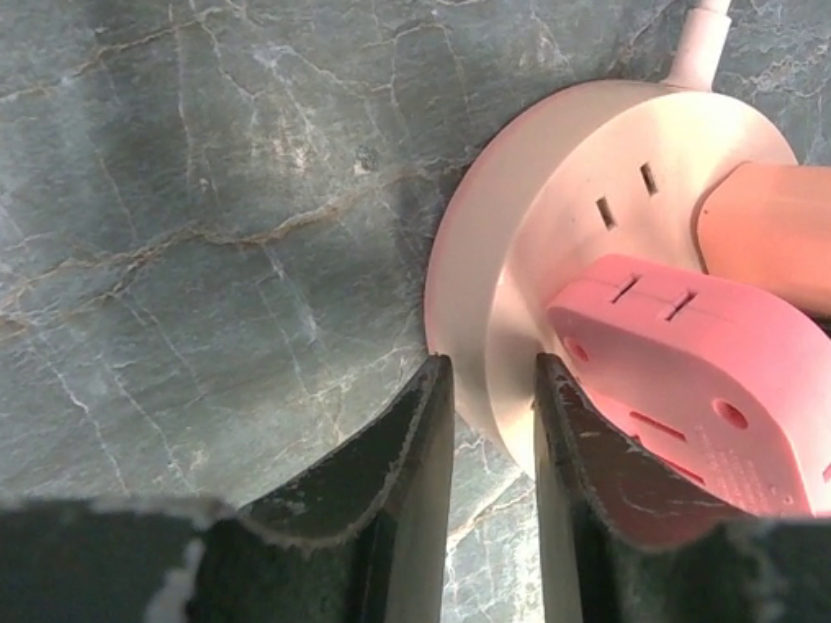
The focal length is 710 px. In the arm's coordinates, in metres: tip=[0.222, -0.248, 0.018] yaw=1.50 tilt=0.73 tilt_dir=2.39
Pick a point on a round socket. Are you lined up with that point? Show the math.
Round socket: pixel (579, 167)
Where the gripper would land if it went straight down: (489, 373)
Error right in the image ≈ 0.019 m
Error up in the image ≈ 0.041 m
Image right, in the arm's axes = (cos(yaw), sin(yaw)) = (cos(1.50), sin(1.50)) = (0.071, 0.997)
Image up, in the arm's axes = (-sin(yaw), cos(yaw)) = (-0.997, 0.071)
Move = error right × image right + error up × image up = 0.019 × (0.071, 0.997) + 0.041 × (-0.997, 0.071) = (-0.040, 0.022) m
Goal = tip + move = (0.222, -0.248) + (-0.040, 0.022) = (0.182, -0.226) m
Length of the move = √((-0.040)² + 0.022²) = 0.046 m
Lined up (within 0.02 m)? 0.046 ≥ 0.02, so no
